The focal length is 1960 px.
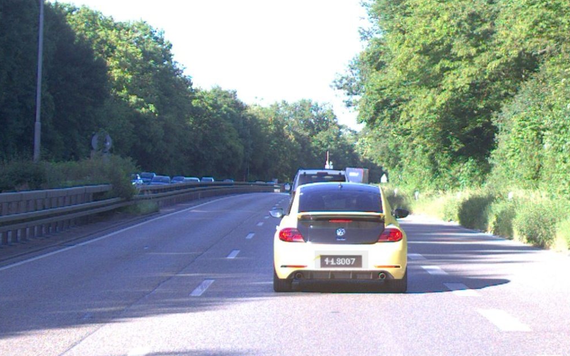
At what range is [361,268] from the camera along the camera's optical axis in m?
24.5

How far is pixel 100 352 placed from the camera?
17047mm

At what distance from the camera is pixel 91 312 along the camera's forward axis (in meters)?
21.9

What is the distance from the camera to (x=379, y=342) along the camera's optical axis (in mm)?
18006

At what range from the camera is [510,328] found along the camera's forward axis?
1958cm

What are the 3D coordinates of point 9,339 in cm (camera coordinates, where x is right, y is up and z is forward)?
(-258, -150, 1839)

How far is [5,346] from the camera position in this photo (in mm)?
17635

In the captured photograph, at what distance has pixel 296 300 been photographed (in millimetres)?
24270

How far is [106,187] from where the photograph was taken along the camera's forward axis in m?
53.7

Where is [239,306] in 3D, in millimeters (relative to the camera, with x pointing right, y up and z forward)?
(-538, -1502, 22998)

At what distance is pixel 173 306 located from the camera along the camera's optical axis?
2303cm
